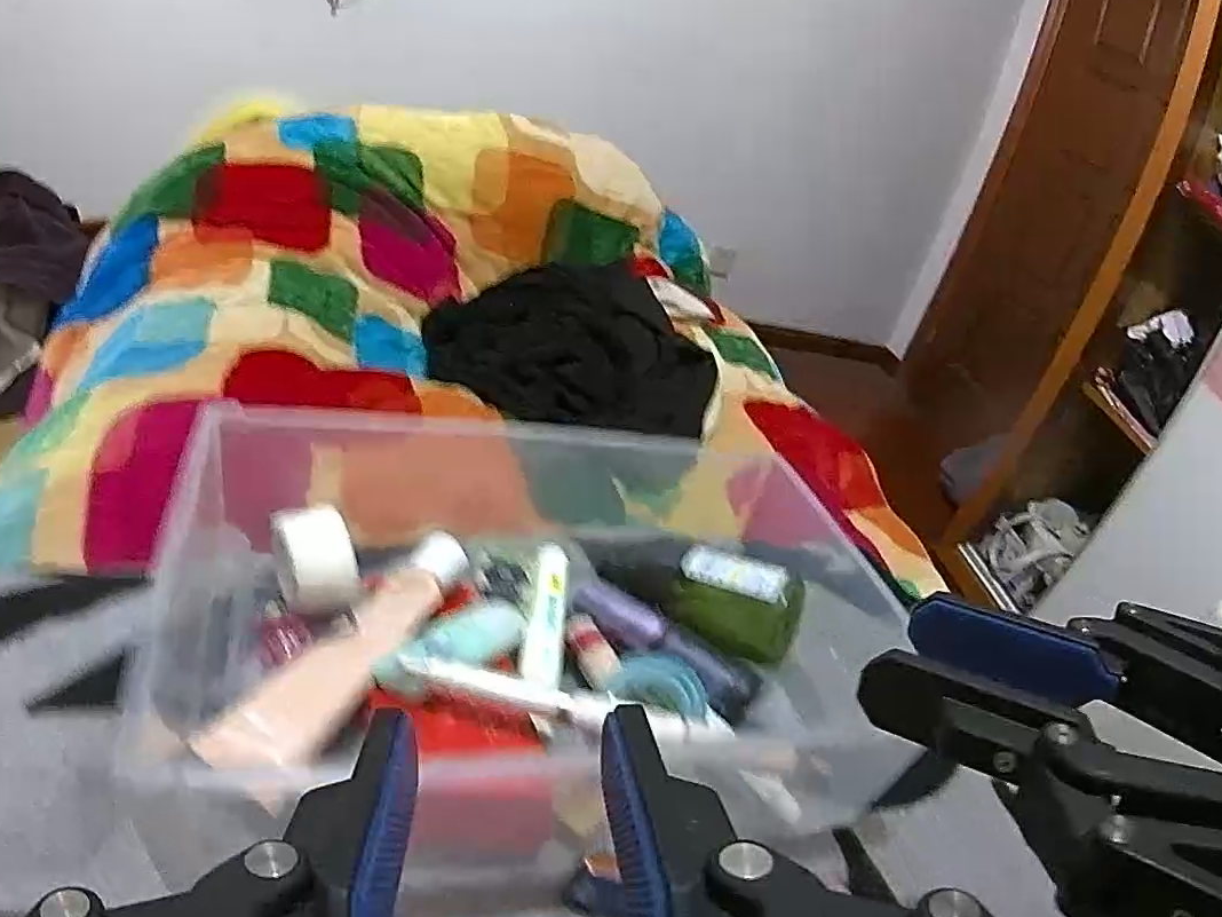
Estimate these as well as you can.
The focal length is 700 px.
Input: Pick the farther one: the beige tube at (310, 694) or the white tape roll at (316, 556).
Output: The white tape roll is the farther one.
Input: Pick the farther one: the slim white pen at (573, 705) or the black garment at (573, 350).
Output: The black garment is the farther one.
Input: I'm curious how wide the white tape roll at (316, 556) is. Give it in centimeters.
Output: Best guess: 3.2 cm.
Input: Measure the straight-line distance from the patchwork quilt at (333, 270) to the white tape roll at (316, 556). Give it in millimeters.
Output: Around 540 mm.
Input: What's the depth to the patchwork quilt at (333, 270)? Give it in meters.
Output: Depth: 0.688 m.
